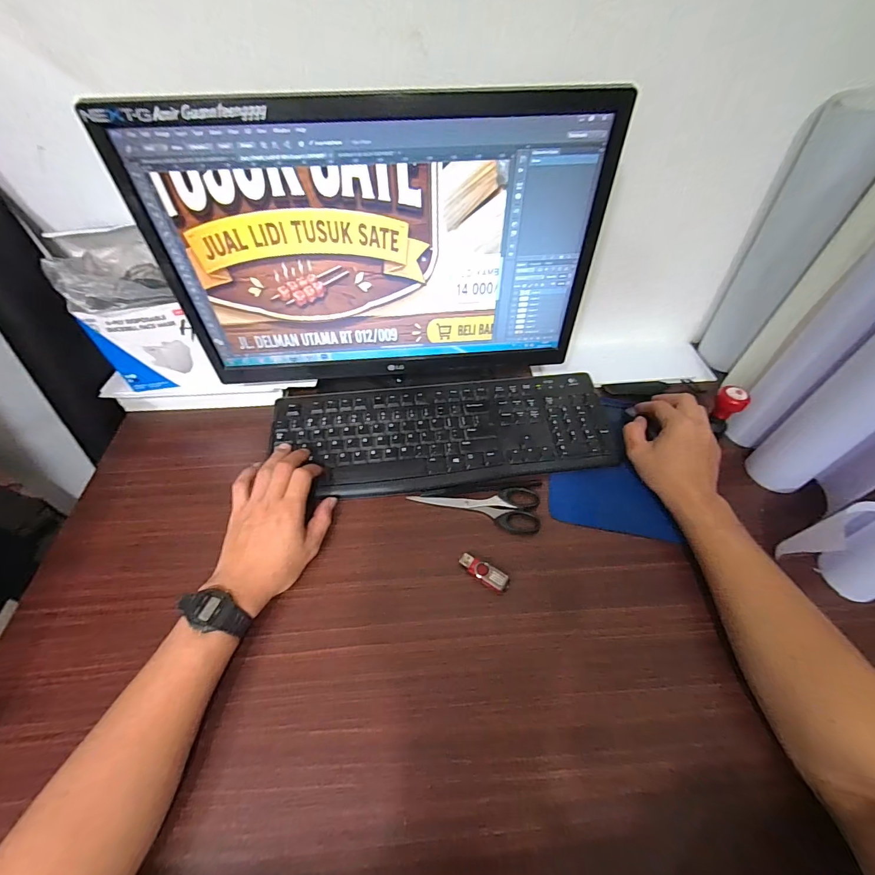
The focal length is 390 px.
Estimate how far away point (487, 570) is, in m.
0.404
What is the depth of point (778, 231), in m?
0.468
